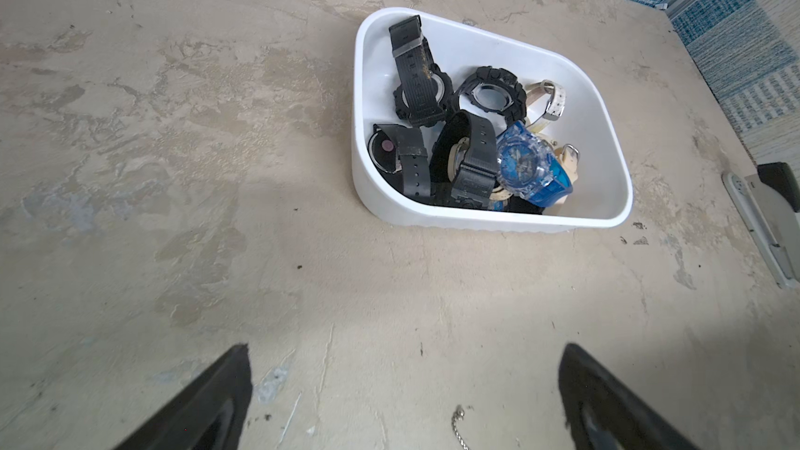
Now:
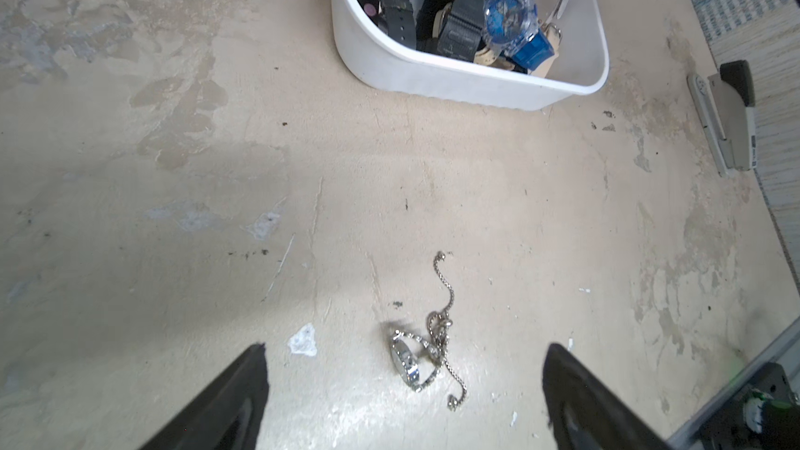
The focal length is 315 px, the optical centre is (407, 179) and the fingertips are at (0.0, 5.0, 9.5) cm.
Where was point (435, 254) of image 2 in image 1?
[453, 409]
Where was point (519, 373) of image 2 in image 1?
out of view
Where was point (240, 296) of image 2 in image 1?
out of view
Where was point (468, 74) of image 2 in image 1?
[483, 220]
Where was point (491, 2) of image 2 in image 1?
[503, 148]
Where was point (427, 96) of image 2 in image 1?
[443, 227]
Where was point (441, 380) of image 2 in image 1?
out of view
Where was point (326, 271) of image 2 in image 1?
[331, 438]
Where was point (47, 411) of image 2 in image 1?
out of view
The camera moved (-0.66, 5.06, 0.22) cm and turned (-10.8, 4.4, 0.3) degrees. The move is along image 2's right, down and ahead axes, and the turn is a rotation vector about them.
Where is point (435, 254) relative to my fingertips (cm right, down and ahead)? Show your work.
Same point in image 1: (453, 409)
Lens distortion: small, but non-square pixels can throw off triangulation
Estimated depth ~ 23.5 cm
Right of the camera ~ 2.1 cm
Down from the camera ~ 5.3 cm
Offset = (right, down, depth) - fingertips = (2.1, 5.3, 23.5) - (0.0, 5.0, 9.5) = (2.1, 0.3, 14.0) cm
Would closing now pinch that exact spot? no
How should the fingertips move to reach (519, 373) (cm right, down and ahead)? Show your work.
Same point in image 1: out of view, so can't triangulate
Estimated depth ~ 24.1 cm
Right of the camera ~ 8.7 cm
Down from the camera ~ 14.0 cm
Offset = (right, down, depth) - fingertips = (8.7, 14.0, 24.1) - (0.0, 5.0, 9.5) = (8.7, 9.0, 14.6) cm
Would closing now pinch that exact spot? no
